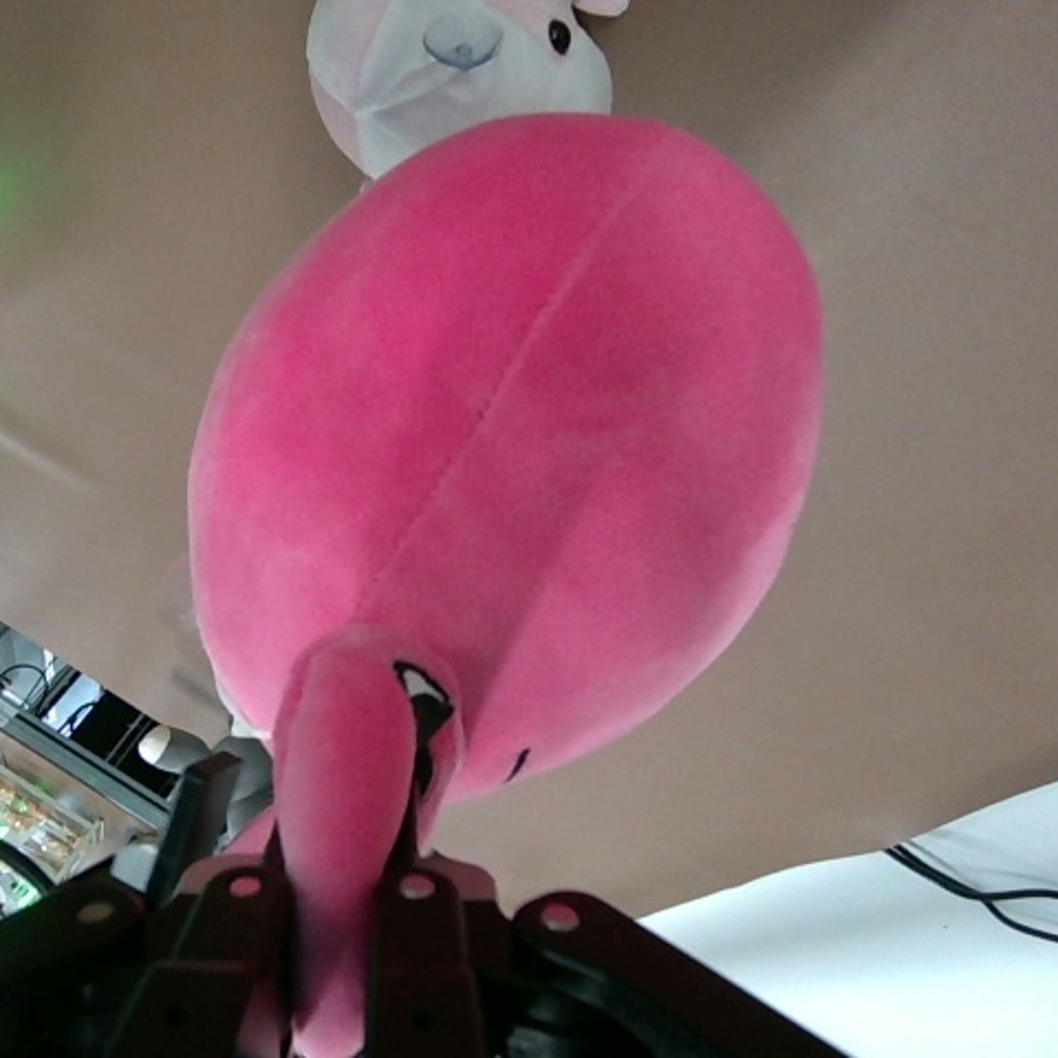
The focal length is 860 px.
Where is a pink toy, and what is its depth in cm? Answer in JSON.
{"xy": [503, 452], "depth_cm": 15.4}
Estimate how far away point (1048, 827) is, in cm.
62.7
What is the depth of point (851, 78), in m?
0.35
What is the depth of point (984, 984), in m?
0.82
